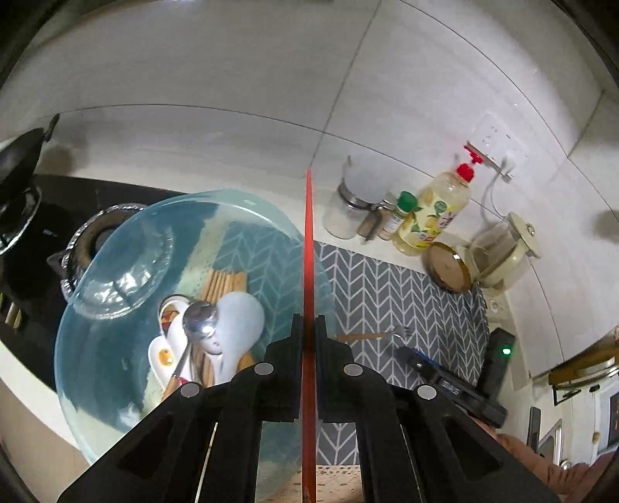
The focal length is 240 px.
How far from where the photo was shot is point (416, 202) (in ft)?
1.435

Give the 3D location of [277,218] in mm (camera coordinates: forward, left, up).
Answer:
(289, 38, 53)

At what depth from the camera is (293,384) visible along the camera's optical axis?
78mm

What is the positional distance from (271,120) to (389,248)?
0.357 m

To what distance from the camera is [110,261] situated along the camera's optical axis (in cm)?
20.4

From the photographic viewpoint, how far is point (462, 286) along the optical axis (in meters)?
0.468

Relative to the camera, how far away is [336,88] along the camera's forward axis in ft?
1.062

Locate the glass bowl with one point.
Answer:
(128, 279)

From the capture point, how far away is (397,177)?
45.4 centimetres

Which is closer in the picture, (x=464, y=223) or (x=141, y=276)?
(x=141, y=276)

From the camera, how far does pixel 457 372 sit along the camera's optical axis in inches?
14.02

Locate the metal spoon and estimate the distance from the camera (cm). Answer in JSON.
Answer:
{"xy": [199, 323], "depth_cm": 24.2}

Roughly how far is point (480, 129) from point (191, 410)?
0.561m

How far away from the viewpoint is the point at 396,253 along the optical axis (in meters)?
0.497

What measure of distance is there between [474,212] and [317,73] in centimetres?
49.2

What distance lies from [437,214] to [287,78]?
0.370m

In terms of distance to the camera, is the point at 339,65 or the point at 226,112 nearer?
the point at 339,65

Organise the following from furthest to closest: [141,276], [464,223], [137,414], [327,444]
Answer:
[464,223] → [141,276] → [327,444] → [137,414]

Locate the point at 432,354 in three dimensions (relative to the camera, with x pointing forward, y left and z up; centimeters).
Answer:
(36.7, -22.6, -17.0)
